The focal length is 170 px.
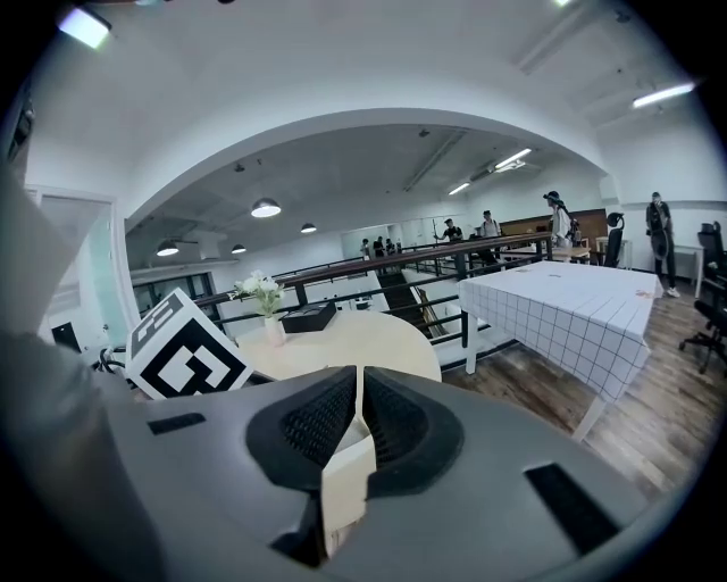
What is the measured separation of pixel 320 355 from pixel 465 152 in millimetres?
5137

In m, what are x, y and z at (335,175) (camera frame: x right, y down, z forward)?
(-0.652, -2.749, 3.834)

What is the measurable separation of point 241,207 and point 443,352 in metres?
5.375

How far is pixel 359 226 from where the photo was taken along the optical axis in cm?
502.6

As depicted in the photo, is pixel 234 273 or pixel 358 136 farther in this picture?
pixel 234 273

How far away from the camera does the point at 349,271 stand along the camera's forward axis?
113.5 cm

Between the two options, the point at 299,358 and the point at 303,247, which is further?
the point at 303,247

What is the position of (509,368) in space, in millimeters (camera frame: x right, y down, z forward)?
(1138, 642, 1004)

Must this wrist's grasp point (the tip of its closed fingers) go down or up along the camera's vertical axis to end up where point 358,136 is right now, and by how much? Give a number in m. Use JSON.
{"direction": "up", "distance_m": 2.855}

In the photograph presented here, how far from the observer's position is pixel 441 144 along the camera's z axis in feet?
10.010

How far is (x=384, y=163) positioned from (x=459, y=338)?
415.4cm

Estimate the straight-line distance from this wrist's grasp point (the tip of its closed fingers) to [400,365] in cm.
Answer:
36.3

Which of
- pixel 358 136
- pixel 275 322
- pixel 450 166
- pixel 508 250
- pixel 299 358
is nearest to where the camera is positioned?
pixel 299 358

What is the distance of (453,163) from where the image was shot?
12.126ft

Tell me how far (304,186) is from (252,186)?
1308 mm

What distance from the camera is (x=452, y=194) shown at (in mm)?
5007

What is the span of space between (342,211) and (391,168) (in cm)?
184.8

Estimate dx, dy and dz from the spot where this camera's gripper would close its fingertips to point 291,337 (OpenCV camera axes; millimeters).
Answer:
(-297, 169, 587)

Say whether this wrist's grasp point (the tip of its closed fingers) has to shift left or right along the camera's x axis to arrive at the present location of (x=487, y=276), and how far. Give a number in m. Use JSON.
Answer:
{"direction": "right", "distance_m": 0.840}

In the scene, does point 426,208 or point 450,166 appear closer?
point 450,166

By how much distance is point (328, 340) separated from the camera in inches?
24.80

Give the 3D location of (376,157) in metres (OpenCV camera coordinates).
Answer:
(0.338, -2.936, 3.387)

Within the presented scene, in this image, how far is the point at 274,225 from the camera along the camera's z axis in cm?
475.3

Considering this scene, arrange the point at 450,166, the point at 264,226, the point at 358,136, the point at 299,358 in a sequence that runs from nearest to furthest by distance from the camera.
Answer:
the point at 299,358 → the point at 358,136 → the point at 450,166 → the point at 264,226

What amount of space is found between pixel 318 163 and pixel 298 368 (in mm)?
4023

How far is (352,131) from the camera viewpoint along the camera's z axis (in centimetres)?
245.1

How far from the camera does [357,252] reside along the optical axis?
526.6cm
